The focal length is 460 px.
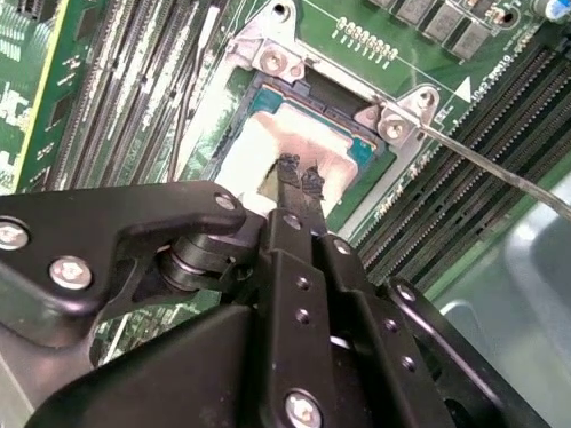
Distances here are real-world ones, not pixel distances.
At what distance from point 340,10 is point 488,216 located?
0.313ft

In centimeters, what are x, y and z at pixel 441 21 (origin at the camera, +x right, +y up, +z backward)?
(4.5, 5.7, -13.7)

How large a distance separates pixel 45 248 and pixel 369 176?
126 mm

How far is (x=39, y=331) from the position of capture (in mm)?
64

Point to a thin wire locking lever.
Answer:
(506, 172)

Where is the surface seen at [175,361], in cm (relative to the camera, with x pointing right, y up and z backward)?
(-1.6, -2.2, -6.7)

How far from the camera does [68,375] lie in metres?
0.064

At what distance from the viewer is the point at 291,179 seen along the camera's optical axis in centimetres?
15.1

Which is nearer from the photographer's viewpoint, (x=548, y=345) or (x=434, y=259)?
(x=548, y=345)

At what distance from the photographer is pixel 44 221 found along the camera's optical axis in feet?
0.243

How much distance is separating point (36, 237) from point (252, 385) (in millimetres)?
41

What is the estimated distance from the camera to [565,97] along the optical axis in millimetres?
154

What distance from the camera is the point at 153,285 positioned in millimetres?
105

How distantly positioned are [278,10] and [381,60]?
3.6cm

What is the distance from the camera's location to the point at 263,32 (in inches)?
5.62

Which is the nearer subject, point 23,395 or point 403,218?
point 23,395

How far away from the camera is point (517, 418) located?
0.301ft

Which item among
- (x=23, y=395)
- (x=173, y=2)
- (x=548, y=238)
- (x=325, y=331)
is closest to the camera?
(x=23, y=395)
